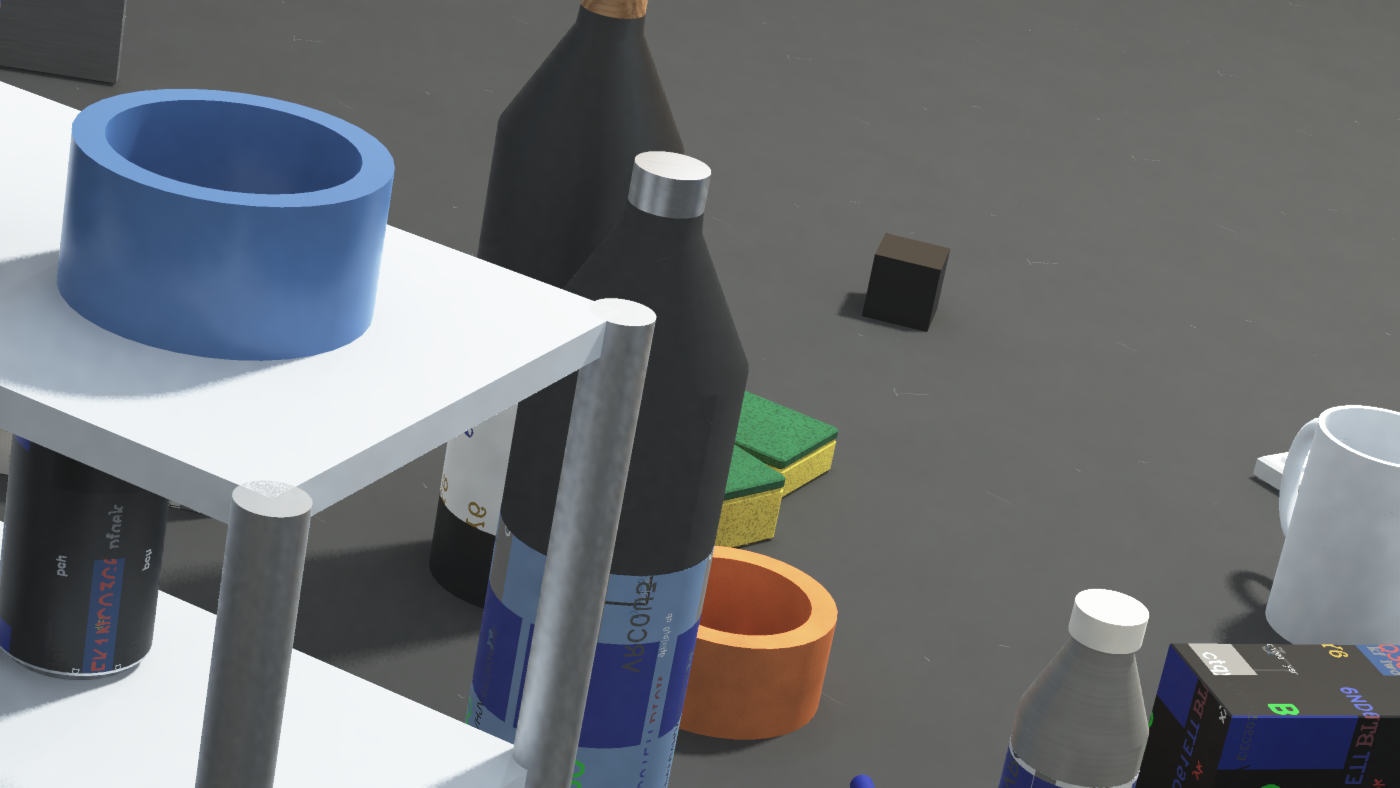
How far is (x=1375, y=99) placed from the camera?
260.7 cm

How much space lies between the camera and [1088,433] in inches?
73.12

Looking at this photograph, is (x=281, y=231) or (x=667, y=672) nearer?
(x=281, y=231)

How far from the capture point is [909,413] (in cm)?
183.8

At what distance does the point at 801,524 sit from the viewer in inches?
66.01

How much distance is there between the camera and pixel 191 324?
2.977 ft

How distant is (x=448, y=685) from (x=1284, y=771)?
1.248ft

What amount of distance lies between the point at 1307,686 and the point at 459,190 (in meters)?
0.79

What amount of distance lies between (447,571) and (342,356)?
2.019 feet

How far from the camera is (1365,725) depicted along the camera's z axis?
141.6 centimetres

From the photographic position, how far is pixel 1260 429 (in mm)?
1909

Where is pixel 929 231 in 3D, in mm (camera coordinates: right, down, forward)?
(154, -109, 2127)

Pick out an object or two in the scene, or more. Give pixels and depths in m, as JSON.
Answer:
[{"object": "mug", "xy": [1340, 532], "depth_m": 1.616}]

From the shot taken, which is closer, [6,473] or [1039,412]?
[6,473]

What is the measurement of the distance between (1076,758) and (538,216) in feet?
1.21

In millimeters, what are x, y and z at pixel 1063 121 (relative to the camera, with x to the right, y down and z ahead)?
(276, -207, 2403)

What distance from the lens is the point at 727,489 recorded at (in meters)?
1.61

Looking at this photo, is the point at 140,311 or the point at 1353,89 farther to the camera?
the point at 1353,89
